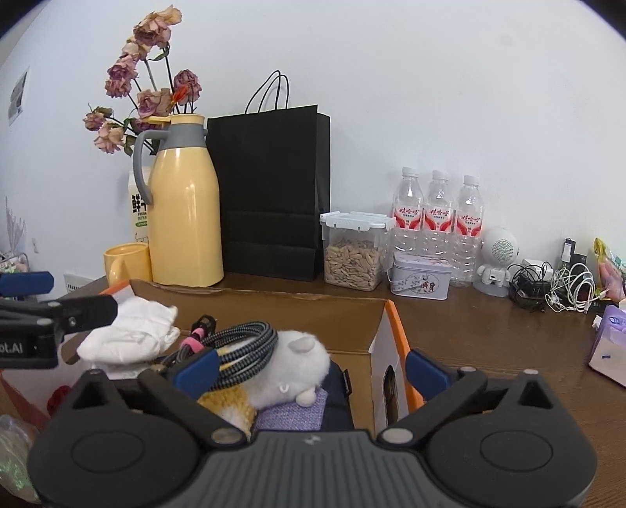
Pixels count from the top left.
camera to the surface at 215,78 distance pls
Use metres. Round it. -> 0.57m
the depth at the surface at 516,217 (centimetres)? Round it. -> 50cm
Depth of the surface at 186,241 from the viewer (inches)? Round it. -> 18in
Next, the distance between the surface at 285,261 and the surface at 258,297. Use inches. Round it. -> 10in
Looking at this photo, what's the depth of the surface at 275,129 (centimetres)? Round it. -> 48cm
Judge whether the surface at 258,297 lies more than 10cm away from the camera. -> Yes
